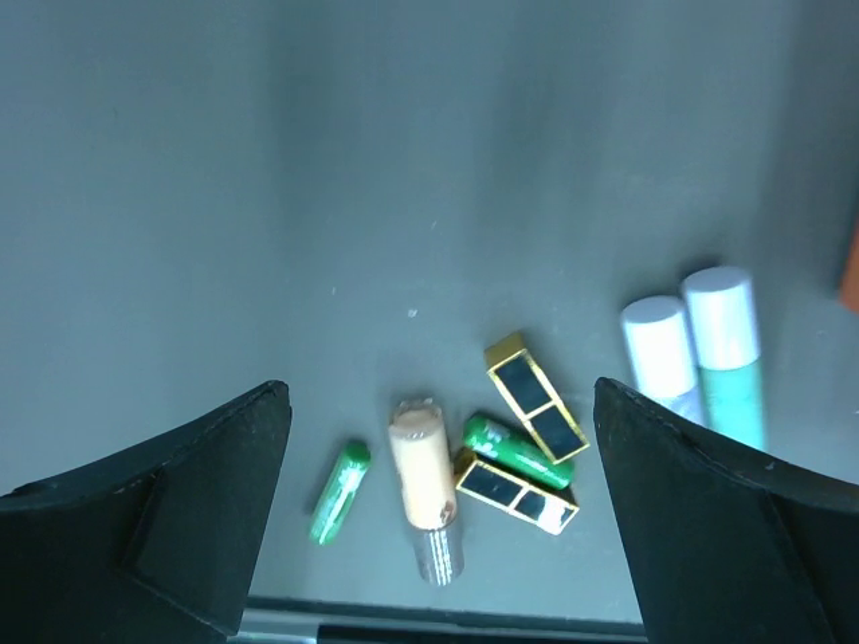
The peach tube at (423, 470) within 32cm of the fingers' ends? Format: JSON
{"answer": true}
